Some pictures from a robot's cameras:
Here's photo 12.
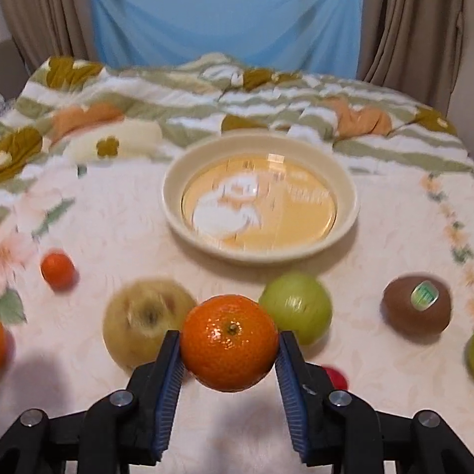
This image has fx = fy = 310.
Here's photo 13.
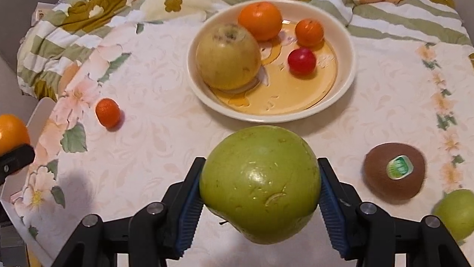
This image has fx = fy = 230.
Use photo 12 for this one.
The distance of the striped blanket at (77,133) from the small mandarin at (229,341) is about 898 mm.
